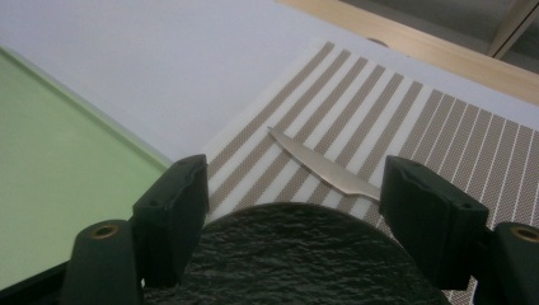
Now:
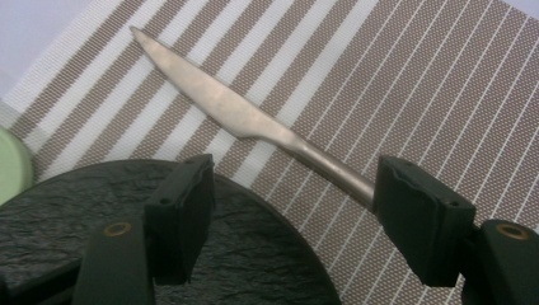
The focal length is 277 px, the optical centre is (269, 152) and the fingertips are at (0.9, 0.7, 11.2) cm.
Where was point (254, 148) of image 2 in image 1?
[356, 202]
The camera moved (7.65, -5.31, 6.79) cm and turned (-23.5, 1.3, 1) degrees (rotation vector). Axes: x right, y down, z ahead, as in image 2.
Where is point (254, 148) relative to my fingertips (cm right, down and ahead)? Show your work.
Match in image 1: (356, 202)
Lens distortion: small
Corrected for the turn = (356, 202) rotated by (23.5, -1.3, -1) degrees = (350, 85)
Parallax in x = 350 - 254 = 96 px
Pixels from centre = 350 - 269 = 81 px
Depth = (focal length · move right - pixels from centre · move ahead) / parallax = (277 · 7.65 - 81 · 6.79) / 96 = (2119.05 - 549.99) / 96 = 1569.06 / 96 = 16.3 cm
Right of the camera = (x - centre x) · depth / focal length = (254 - 269) · 16.3 / 277 = -0.9 cm
Down from the camera = (y - centre y) · depth / focal length = (148 - 152) · 16.3 / 277 = -0.2 cm
Offset = (right, down, depth) - fingertips = (-0.9, -0.2, 16.3) - (0.9, 0.7, 11.2) = (-1.8, -0.9, 5.1) cm
Between the fingers? no
